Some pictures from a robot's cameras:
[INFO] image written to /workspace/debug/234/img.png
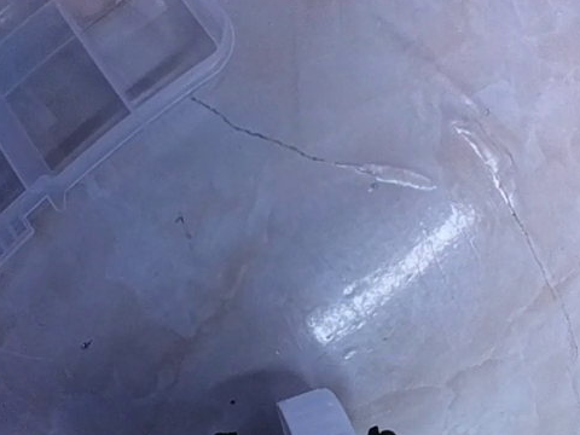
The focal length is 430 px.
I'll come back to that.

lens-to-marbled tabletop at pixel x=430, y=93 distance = 4.2 inches.
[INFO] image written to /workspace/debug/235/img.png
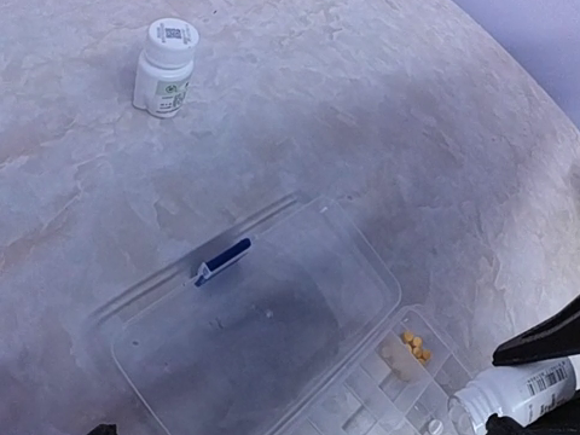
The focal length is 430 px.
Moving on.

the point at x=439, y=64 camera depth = 15.4 inches.
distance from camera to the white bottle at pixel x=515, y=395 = 5.7 inches.
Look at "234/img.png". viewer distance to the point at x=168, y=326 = 3.8 inches.
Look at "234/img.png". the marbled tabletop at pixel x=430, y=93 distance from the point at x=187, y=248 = 2.9 inches.
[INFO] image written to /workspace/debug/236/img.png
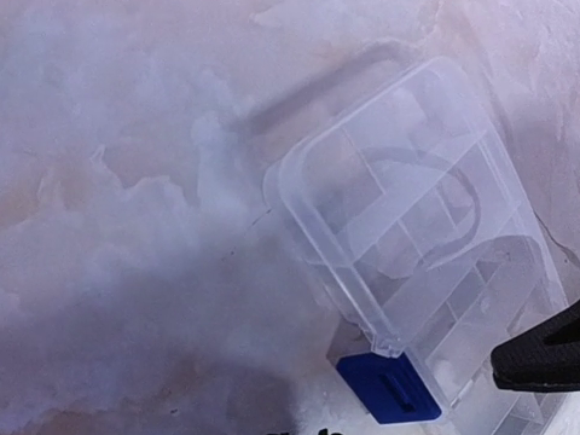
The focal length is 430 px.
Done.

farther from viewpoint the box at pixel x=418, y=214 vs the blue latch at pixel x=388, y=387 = The box.
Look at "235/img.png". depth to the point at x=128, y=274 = 6.8 inches.
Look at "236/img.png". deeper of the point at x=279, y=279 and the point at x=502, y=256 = The point at x=502, y=256.
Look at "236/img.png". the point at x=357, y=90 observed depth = 4.7 inches.
